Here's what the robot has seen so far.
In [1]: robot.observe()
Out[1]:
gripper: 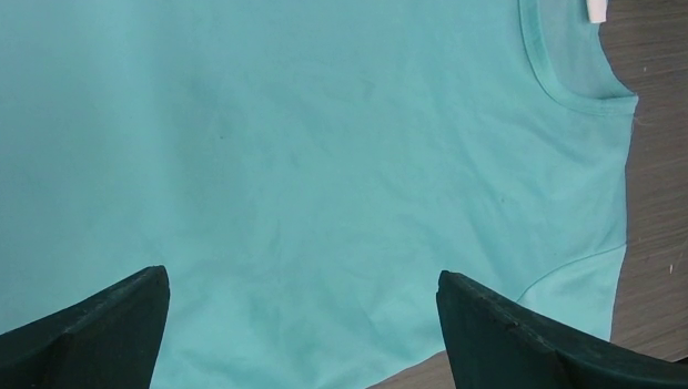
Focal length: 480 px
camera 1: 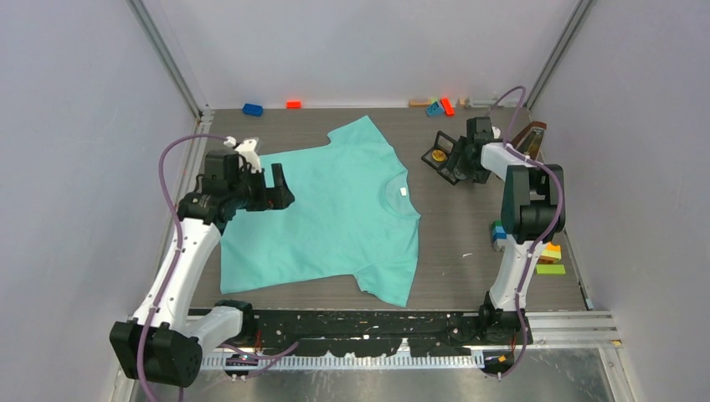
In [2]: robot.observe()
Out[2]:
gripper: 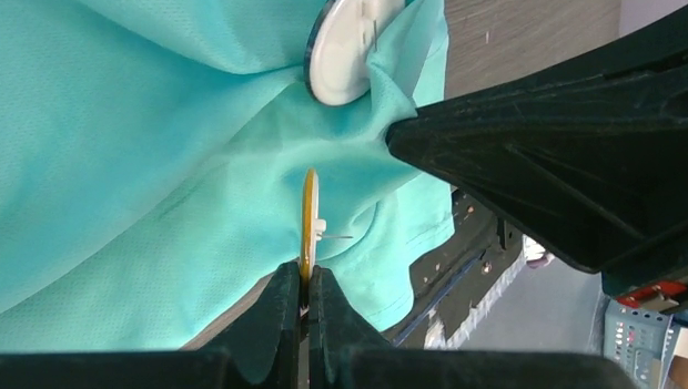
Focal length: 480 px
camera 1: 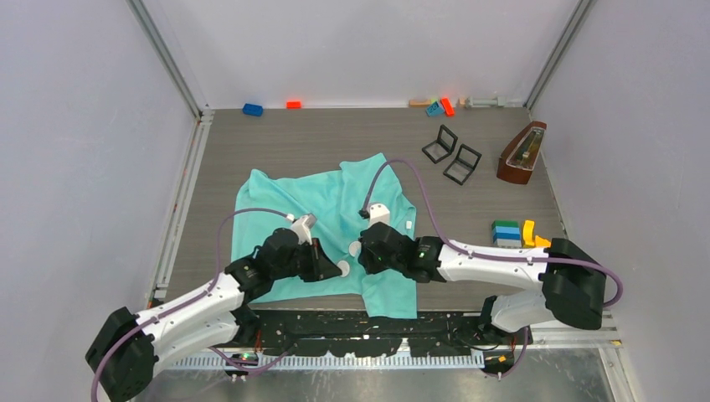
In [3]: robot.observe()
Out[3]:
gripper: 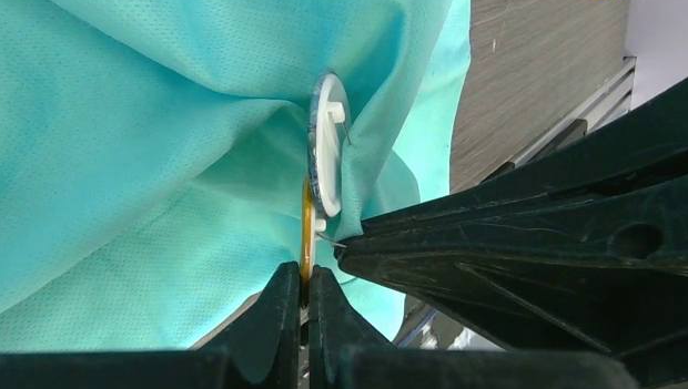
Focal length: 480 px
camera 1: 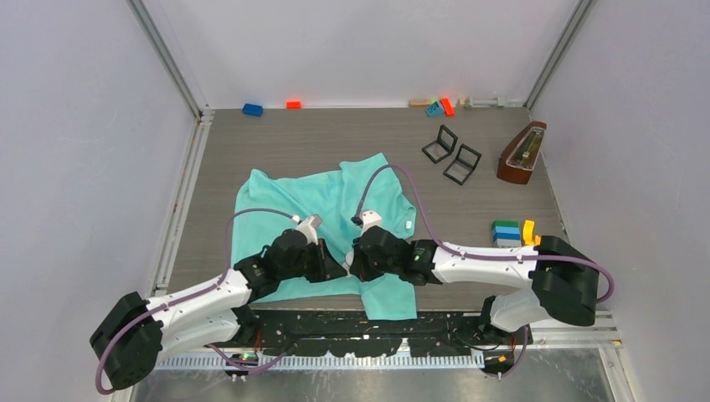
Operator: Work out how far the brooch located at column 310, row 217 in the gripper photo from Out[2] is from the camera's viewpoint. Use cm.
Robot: 13.1 cm.
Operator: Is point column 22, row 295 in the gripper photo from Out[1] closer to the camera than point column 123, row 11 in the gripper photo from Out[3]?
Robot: No.
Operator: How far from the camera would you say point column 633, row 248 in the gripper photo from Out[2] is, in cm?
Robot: 15.0 cm.
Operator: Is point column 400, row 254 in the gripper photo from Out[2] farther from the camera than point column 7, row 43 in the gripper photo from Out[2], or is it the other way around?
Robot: Point column 400, row 254 in the gripper photo from Out[2].
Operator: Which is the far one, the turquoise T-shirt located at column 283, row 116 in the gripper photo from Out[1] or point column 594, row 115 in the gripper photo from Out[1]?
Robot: Point column 594, row 115 in the gripper photo from Out[1].
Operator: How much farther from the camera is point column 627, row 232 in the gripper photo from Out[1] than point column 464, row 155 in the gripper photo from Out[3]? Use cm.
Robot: 11.7 cm.
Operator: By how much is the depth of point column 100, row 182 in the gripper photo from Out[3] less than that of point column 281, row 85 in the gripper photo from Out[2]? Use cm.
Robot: 2.1 cm.
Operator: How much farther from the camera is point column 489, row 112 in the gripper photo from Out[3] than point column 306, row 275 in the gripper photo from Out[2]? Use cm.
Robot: 23.6 cm.
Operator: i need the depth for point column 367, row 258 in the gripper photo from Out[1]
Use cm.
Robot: 35.7 cm.
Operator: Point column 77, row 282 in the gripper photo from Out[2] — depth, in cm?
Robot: 15.4 cm.
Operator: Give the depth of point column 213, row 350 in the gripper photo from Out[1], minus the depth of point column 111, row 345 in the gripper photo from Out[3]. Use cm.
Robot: 16.1 cm.
